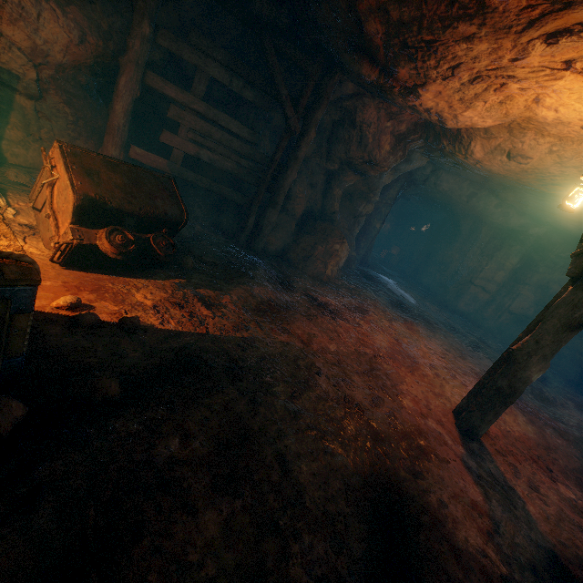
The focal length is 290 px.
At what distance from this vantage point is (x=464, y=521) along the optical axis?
2832 millimetres

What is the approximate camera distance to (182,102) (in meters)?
5.71

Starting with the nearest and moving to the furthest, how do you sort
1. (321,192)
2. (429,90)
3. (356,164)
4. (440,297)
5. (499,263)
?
1. (429,90)
2. (356,164)
3. (321,192)
4. (499,263)
5. (440,297)

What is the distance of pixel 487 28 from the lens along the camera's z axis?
3254 mm

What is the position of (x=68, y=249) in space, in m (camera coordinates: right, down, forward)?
(-2.43, -0.46, 3.19)

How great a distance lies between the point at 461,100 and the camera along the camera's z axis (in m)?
5.15

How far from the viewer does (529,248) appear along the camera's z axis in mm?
12922

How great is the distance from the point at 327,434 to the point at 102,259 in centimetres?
334

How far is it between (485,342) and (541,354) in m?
8.52

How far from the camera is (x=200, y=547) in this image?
5.22ft

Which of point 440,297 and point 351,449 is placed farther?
point 440,297

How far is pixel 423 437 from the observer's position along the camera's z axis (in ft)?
12.3

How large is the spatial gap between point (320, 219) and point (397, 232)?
15.4 metres

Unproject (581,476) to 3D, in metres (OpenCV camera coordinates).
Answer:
(4.74, 3.03, 4.76)

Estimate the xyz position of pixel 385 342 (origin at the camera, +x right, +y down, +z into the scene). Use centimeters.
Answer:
(194, 106, 601)

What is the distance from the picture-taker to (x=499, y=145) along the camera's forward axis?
6582 millimetres

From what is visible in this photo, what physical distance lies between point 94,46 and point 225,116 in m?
2.39

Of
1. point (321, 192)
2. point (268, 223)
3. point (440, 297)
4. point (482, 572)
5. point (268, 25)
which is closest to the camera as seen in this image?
point (482, 572)

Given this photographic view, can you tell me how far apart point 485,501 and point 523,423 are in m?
3.15

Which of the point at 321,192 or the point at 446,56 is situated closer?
the point at 446,56

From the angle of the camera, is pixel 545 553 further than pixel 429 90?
No

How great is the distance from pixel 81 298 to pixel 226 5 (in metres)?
5.57

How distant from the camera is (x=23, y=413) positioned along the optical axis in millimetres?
1824
